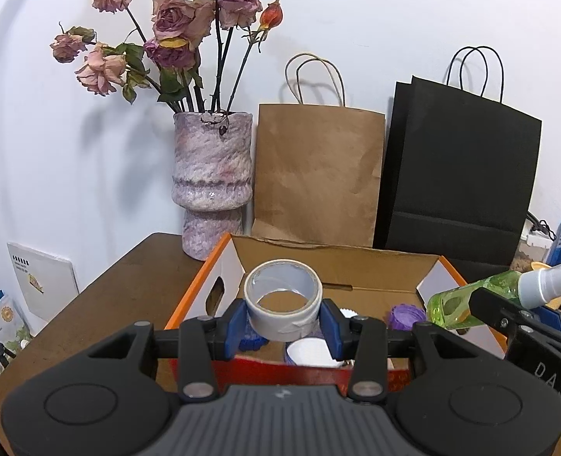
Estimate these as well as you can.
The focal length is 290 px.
**The spot at pixel (365, 44) closer than 20 centimetres to the lens?**
No.

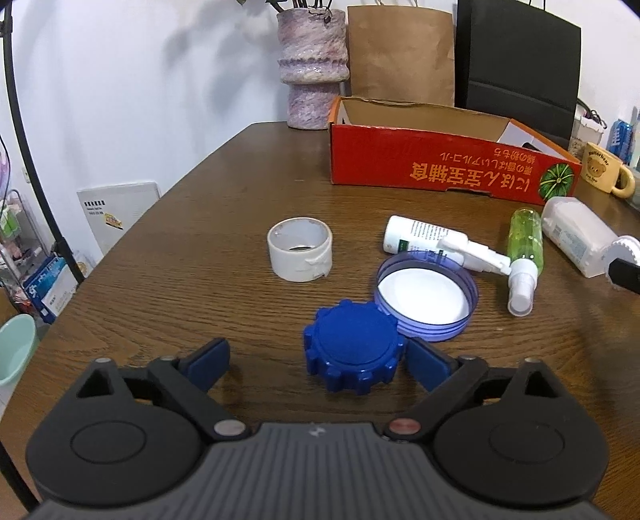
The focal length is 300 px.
**The spot at pixel (325, 329) closer than 6 centimetres to the lens?**
No.

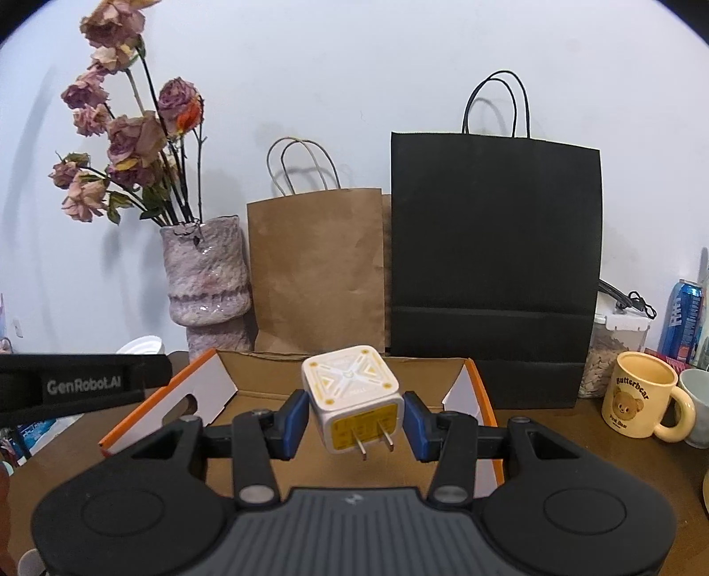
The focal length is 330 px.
**The spot at pixel (483, 317) closer than 30 centimetres to the lens?**
No.

